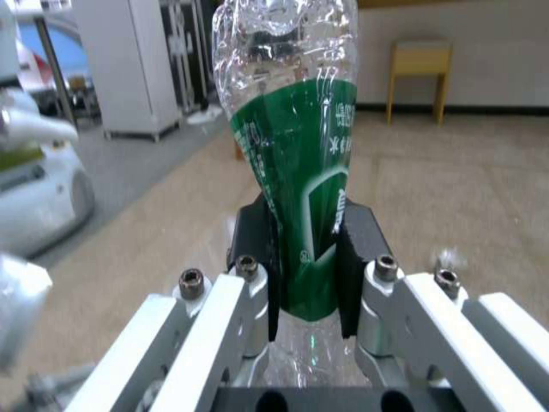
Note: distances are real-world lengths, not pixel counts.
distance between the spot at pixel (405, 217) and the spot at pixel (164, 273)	0.986 meters
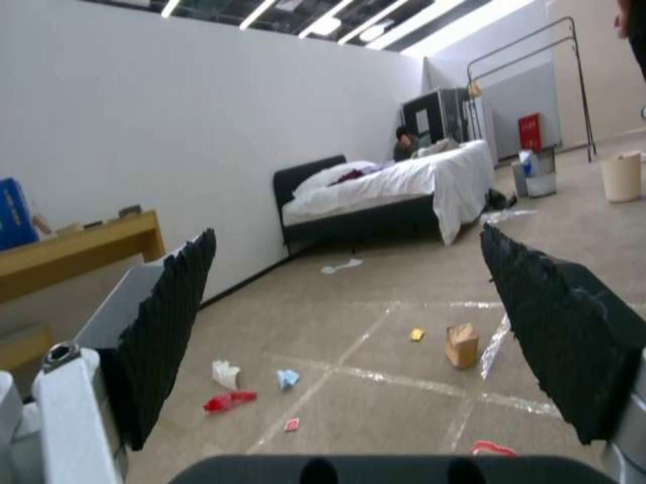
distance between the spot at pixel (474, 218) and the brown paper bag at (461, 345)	1.888 meters
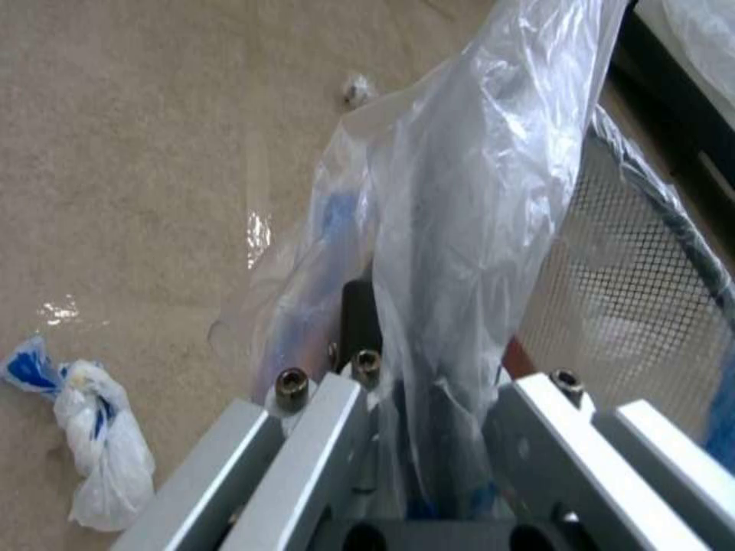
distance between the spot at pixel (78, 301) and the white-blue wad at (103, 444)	0.161 meters
